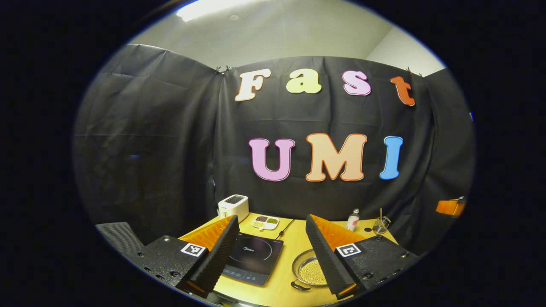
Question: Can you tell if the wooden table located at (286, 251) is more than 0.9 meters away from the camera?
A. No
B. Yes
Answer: A. No

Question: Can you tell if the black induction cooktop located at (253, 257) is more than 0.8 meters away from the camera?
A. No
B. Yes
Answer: A. No

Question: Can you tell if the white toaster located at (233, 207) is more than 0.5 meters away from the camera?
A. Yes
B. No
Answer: A. Yes

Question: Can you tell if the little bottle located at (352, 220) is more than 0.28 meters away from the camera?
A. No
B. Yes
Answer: B. Yes

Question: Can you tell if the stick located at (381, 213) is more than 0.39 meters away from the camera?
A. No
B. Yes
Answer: B. Yes

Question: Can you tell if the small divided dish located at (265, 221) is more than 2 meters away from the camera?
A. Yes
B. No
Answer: B. No

